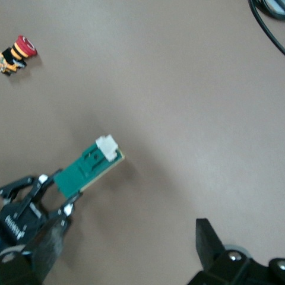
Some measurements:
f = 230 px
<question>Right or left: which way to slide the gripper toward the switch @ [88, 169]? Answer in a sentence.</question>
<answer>The switch @ [88, 169] is positioned to the gripper's left.</answer>
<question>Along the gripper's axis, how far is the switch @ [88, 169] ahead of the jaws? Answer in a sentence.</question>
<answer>The gripper's remaining advance to be level with the switch @ [88, 169] is 220 millimeters.</answer>
